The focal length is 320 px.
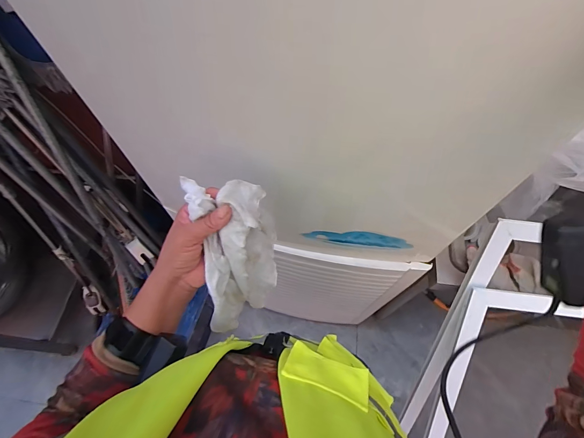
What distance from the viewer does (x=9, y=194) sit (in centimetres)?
88.0

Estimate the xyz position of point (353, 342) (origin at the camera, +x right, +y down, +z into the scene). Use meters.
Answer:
(0.272, 0.544, 1.401)

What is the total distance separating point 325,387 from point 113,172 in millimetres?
1010

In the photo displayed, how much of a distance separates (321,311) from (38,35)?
52.05 inches

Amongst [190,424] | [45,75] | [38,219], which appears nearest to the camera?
[190,424]

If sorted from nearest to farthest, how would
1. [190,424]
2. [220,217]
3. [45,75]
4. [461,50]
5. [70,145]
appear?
[190,424], [220,217], [461,50], [45,75], [70,145]

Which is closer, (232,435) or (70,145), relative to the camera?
(232,435)

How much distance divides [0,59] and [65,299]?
0.910 m

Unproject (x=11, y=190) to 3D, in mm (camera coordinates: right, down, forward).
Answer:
(-777, -78, 881)

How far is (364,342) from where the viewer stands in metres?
1.417

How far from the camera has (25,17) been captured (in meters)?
0.340

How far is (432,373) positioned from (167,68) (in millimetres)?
922

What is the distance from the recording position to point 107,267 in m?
1.192

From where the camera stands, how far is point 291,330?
1.366 m

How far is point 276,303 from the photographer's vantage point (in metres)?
1.405

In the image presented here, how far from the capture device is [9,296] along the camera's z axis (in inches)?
43.28

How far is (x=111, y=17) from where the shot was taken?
0.464 meters

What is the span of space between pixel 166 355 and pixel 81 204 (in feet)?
2.433

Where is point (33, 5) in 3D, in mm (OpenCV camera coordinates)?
(-283, -233, 349)

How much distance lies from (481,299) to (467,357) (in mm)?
159

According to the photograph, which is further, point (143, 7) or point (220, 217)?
point (143, 7)

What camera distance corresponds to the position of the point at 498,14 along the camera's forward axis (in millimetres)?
493

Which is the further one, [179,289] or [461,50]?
[461,50]
